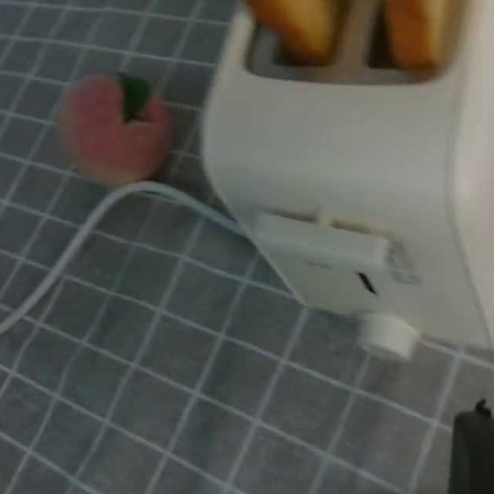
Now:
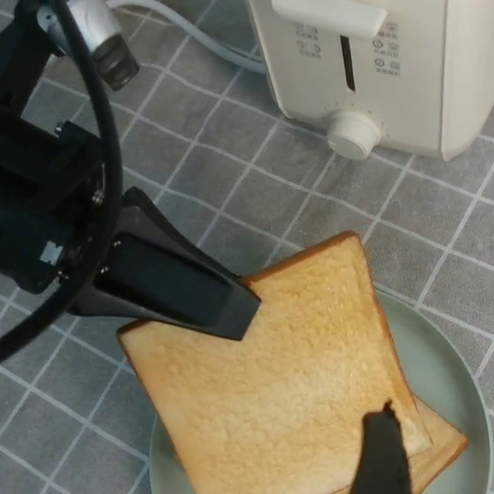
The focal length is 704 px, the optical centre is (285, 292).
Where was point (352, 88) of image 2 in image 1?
[373, 291]
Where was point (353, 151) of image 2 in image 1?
[389, 356]
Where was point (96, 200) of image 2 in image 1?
moved
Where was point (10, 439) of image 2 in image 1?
out of view
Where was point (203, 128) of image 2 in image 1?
[229, 319]
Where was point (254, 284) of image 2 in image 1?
moved
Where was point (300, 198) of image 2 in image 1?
[343, 399]
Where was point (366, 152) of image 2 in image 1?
[404, 355]
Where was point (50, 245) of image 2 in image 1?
moved
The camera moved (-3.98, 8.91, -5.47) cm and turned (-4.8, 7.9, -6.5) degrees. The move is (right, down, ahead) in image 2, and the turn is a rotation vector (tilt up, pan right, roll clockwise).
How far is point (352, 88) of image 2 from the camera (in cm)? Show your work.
Match in image 1: (373, 291)
Lens distortion: small
Without the rotation = (373, 291) rotated by (4.8, -7.9, 6.5) degrees = (279, 237)
Shift in y = 237 - 88 = 149 px
Pixels from centre = 237 - 292 = -55 px
Depth = (focal length * move down - pixels from centre * move ahead) / shift = (704 * 8.91 - (-55) * (-5.47)) / 149 = (6272.64 - 300.85) / 149 = 5971.79 / 149 = 40.1 cm
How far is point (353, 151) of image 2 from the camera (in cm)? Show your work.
Match in image 1: (389, 356)
Lens distortion: small
Without the rotation = (389, 356) rotated by (4.8, -7.9, 6.5) degrees = (287, 302)
Shift in y = 302 - 151 = 151 px
Pixels from centre = 302 - 292 = 10 px
Depth = (focal length * move down - pixels from centre * move ahead) / shift = (704 * 8.91 - 10 * (-5.47)) / 151 = (6272.64 - (-54.7)) / 151 = 6327.34 / 151 = 41.9 cm
